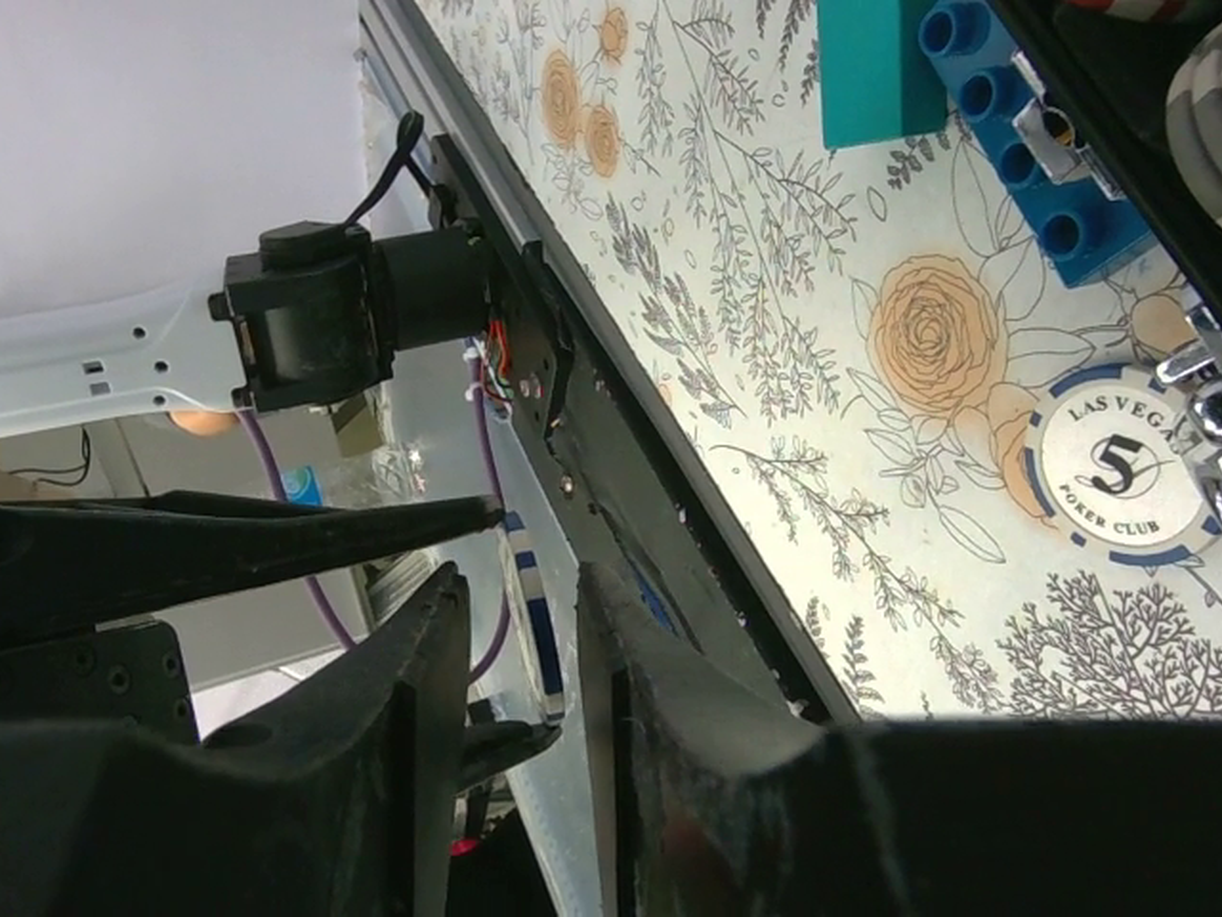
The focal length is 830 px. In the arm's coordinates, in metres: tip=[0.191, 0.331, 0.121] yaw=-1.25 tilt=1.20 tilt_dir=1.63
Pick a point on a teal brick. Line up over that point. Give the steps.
Teal brick: pixel (883, 100)
Going straight down, the gripper lands at: (1009, 432)
Gap right in the picture ≈ -0.046 m
Gap up in the picture ≈ 0.062 m
Picture right, in the arm's axes = (cos(yaw), sin(yaw)) = (cos(-1.25), sin(-1.25)) = (0.315, -0.949)
Picture up, in the arm's axes = (-sin(yaw), cos(yaw)) = (0.949, 0.315)
Move = gap right * picture right + gap up * picture up = -0.046 * (0.315, -0.949) + 0.062 * (0.949, 0.315) = (0.044, 0.063) m
Target = tip + move = (0.191, 0.331) + (0.044, 0.063) = (0.235, 0.394) m
Length of the move = sqrt(0.044^2 + 0.063^2) = 0.077 m
Lined up before the move (within 0.02 m)? 0.077 >= 0.02, so no
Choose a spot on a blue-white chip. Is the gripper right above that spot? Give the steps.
Blue-white chip: pixel (1114, 434)
Going straight down, the gripper lands at: (1009, 432)
Gap right in the picture ≈ 0.022 m
Gap up in the picture ≈ 0.014 m
Picture right, in the arm's axes = (cos(yaw), sin(yaw)) = (cos(-1.25), sin(-1.25)) = (0.315, -0.949)
Picture up, in the arm's axes = (-sin(yaw), cos(yaw)) = (0.949, 0.315)
Move = gap right * picture right + gap up * picture up = 0.022 * (0.315, -0.949) + 0.014 * (0.949, 0.315) = (0.020, -0.016) m
Target = tip + move = (0.191, 0.331) + (0.020, -0.016) = (0.211, 0.315) m
Length of the move = sqrt(0.020^2 + (-0.016)^2) = 0.026 m
Lined up (within 0.02 m)? 0.026 >= 0.02, so no
